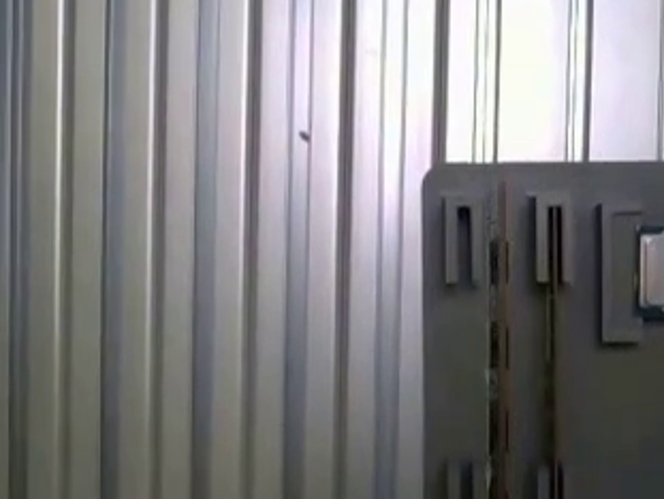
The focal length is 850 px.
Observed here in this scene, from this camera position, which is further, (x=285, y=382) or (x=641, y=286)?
(x=285, y=382)

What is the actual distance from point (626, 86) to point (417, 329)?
0.444ft

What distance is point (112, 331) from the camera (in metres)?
0.37

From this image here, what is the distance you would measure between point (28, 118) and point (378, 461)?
20.8 cm

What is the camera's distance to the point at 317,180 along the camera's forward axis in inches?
14.22

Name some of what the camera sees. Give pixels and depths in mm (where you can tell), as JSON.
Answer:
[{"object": "ribbed aluminium bench", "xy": [180, 312], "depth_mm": 368}, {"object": "ram", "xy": [496, 376]}]

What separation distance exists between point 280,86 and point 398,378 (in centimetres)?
13.3

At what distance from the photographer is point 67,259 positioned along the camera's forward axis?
0.37 meters

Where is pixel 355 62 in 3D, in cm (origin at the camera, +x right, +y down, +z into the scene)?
(1.1, -7.9, 36.0)

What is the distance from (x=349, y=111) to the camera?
360 mm

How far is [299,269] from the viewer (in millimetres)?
362

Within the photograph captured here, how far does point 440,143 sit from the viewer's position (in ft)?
1.16

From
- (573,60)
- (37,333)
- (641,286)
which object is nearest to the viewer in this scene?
(641,286)

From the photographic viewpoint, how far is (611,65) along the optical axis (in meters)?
0.35

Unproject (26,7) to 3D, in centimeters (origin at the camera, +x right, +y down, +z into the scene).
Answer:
(-12.9, -10.3, 37.9)

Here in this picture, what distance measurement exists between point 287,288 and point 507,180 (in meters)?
0.10

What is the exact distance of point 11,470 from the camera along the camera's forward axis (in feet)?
1.24

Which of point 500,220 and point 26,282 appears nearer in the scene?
point 500,220
